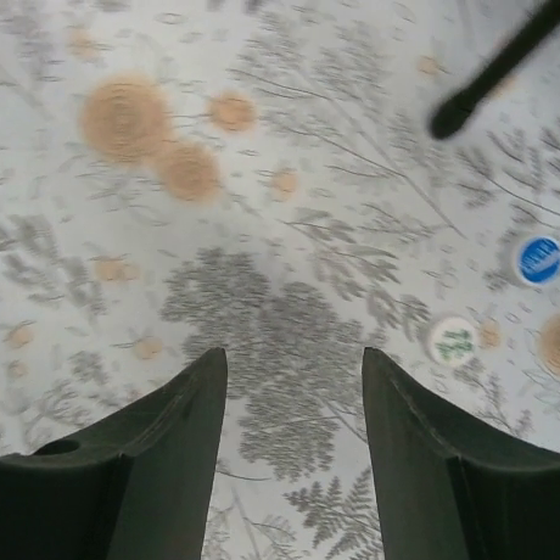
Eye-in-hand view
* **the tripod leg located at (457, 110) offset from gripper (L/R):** right 7.8 centimetres
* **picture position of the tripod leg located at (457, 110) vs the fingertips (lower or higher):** higher
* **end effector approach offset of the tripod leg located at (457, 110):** 13.9 centimetres
